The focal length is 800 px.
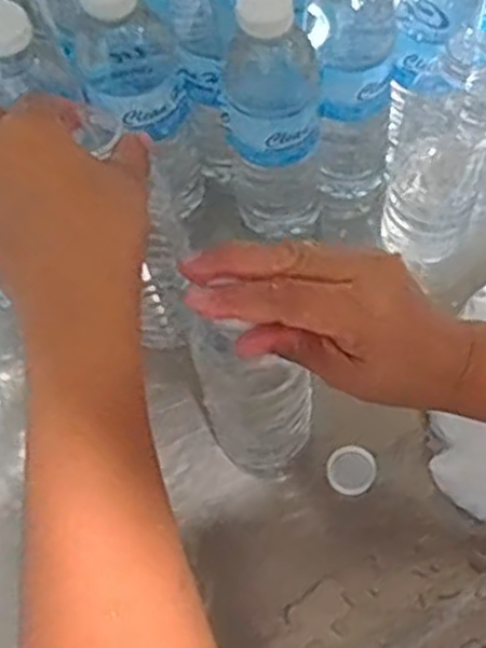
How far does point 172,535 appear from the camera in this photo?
0.32 meters

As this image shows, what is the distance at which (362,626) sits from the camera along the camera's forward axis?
48.7cm

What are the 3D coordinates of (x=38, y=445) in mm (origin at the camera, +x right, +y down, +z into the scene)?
(-76, 47, 319)

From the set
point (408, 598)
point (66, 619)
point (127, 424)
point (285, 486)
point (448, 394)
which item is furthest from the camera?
point (285, 486)

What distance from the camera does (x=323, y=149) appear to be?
1.862 feet

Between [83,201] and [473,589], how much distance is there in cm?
32.9

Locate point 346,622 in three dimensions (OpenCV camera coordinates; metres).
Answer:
(0.064, 0.185, 0.489)

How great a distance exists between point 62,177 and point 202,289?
0.07 m

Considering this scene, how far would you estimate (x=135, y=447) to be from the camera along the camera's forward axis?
32.7 centimetres

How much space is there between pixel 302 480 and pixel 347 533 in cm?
5.0

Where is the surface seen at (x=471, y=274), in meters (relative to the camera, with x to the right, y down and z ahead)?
(0.177, -0.038, 0.602)

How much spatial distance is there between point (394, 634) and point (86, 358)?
0.28m

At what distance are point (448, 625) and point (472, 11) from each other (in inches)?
15.48

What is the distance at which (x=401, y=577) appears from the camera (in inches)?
19.63

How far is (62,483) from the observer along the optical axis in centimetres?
31.3

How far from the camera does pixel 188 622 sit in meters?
0.31

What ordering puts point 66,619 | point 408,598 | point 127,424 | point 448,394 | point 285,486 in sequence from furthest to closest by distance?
point 285,486, point 408,598, point 448,394, point 127,424, point 66,619

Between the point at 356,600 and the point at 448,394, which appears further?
the point at 356,600

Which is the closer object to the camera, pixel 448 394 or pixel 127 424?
pixel 127 424

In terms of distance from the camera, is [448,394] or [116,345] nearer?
[116,345]

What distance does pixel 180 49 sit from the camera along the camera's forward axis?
0.52 m

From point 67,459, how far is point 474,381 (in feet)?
0.63

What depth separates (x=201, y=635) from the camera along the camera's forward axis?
12.28 inches
